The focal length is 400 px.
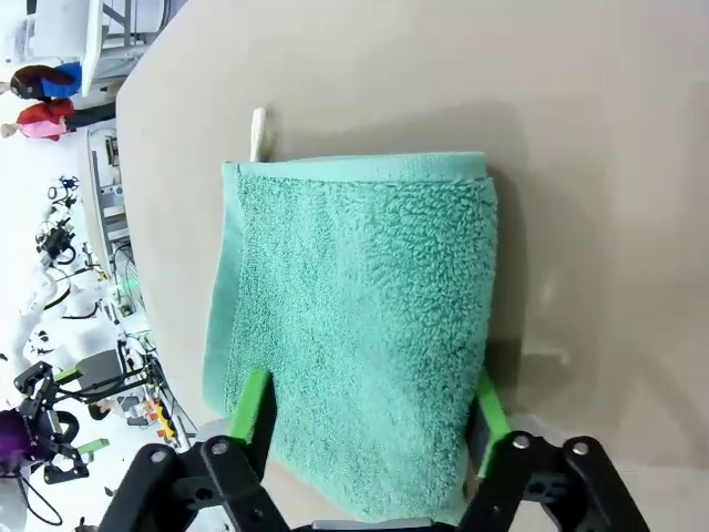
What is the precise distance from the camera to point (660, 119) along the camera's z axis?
80 mm

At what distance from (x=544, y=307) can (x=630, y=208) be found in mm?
44

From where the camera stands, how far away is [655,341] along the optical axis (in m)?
0.095

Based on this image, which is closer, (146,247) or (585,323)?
(585,323)

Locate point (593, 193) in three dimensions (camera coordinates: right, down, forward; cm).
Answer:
(6.9, -2.3, 10.1)

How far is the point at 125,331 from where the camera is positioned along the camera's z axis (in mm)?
1531

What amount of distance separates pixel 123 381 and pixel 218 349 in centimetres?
214.5

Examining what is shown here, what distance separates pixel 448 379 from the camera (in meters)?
0.125

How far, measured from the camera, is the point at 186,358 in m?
0.527

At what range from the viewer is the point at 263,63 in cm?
20.8

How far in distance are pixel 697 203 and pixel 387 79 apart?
0.120 meters

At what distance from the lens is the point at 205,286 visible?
37.2cm

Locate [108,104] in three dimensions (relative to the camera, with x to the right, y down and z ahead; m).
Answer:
(-2.986, -2.038, 3.899)

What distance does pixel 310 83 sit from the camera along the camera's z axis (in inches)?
7.15

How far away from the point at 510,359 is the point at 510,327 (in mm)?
13

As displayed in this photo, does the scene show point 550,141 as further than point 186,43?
No

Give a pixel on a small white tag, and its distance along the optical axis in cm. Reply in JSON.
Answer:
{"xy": [258, 133], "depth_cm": 22.0}

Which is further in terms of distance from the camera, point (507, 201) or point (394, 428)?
point (394, 428)
